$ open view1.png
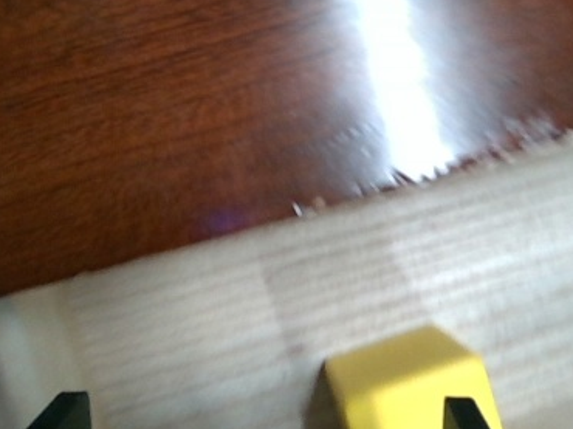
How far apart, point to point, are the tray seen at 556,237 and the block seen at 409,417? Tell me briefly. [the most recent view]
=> Roughly 10.7 centimetres.
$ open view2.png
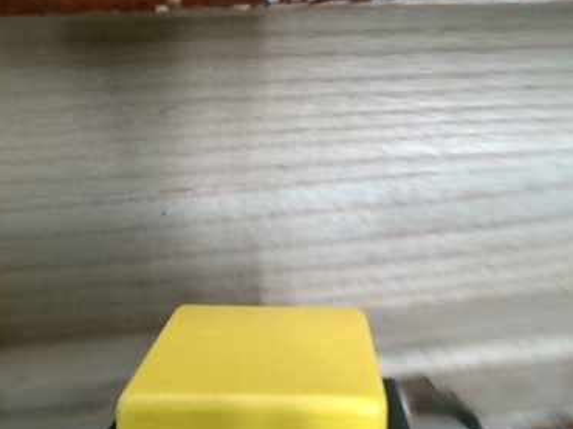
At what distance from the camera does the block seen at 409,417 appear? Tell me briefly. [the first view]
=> Roughly 19.7 centimetres from the viewpoint.
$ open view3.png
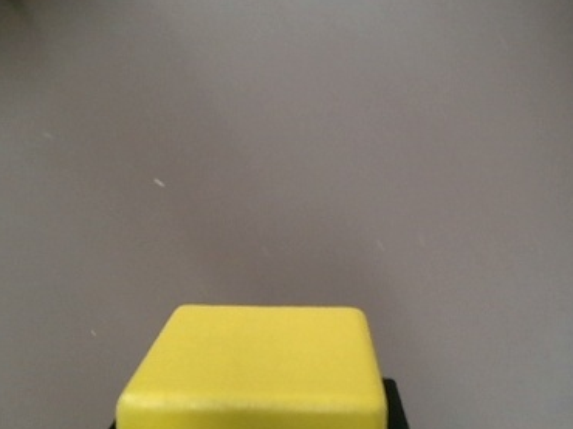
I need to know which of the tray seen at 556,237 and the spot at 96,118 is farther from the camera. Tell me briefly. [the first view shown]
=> The farther one is the tray seen at 556,237.
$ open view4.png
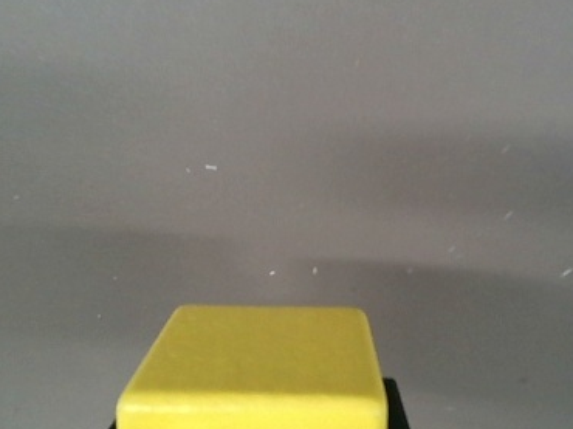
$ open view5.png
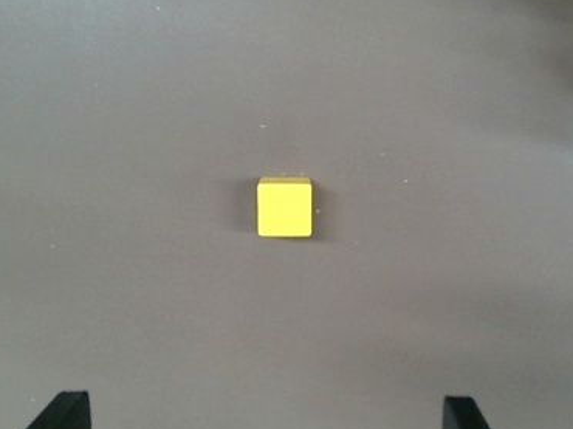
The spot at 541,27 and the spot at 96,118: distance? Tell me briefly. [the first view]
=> Just about 11.7 centimetres.
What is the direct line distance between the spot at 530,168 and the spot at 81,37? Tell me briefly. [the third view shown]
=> The distance is about 38.3 centimetres.
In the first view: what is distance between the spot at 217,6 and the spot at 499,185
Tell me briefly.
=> Approximately 15.0 centimetres.
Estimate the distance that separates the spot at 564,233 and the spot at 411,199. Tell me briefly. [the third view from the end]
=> Approximately 12.9 centimetres.
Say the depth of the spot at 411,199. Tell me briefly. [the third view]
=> 49.0 centimetres, roughly.
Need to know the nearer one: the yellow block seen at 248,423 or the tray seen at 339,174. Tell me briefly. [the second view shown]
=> The nearer one is the yellow block.
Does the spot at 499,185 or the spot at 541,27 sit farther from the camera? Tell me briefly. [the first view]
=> The spot at 499,185 sits farther back.
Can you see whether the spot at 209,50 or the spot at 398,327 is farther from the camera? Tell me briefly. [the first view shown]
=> The spot at 398,327 is farther.
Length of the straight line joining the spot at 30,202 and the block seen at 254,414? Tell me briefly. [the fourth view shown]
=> Around 17.5 centimetres, point to point.
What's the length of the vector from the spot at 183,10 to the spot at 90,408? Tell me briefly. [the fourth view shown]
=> Straight line: 18.3 centimetres.
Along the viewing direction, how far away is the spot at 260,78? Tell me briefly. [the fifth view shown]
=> It's roughly 58.1 centimetres from the lens.
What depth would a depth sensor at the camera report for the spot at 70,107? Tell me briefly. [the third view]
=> Depth: 50.6 centimetres.
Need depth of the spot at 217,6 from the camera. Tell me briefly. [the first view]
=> The depth is 14.9 centimetres.
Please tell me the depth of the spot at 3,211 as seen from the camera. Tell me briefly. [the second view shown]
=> The spot at 3,211 sits about 22.7 centimetres away.
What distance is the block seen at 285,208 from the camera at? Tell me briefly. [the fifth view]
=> The depth is 55.4 centimetres.
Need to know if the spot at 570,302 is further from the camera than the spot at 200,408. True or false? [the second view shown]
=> True.
